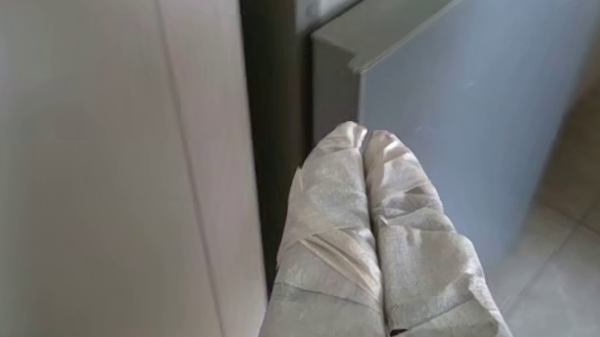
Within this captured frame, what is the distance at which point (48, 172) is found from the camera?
361mm

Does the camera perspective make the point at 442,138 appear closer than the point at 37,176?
No

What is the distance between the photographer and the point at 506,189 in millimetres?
973

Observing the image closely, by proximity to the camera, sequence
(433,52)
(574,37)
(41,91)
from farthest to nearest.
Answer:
(574,37) → (433,52) → (41,91)

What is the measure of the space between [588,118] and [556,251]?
42.5cm

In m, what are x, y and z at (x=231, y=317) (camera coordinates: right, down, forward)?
(-0.069, 0.151, 0.638)

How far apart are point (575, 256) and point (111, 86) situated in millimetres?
1136

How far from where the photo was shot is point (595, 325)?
3.811 feet

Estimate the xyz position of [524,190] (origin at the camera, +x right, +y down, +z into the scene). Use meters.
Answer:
(0.388, 0.040, 1.095)

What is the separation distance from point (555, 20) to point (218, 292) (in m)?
0.49

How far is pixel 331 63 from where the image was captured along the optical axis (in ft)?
1.53

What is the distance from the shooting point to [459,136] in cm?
67.1

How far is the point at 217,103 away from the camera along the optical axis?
463 mm

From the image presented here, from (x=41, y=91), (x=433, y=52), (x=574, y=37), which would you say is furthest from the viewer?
(x=574, y=37)

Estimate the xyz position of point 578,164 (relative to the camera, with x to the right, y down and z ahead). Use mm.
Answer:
(629, -8, 1432)

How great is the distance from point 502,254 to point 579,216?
232 mm

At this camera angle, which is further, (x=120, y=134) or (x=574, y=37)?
(x=574, y=37)

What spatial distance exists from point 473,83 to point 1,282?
449mm

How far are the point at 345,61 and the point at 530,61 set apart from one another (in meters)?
0.36

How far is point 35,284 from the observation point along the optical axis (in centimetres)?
39.2

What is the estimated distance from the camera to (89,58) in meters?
0.35

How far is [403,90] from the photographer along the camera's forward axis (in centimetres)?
50.4
